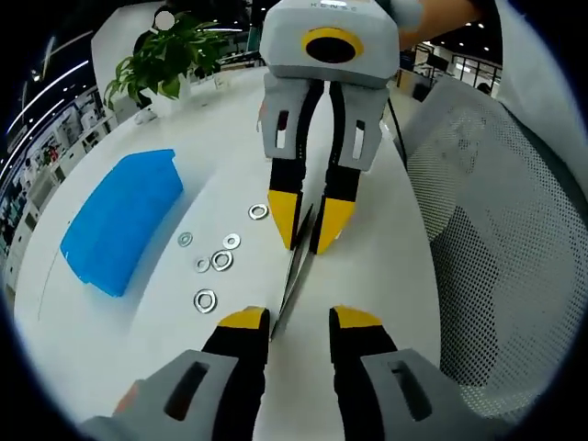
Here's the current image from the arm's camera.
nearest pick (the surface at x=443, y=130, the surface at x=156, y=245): the surface at x=156, y=245
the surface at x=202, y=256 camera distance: 15.1 centimetres
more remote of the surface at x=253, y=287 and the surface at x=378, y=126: the surface at x=253, y=287
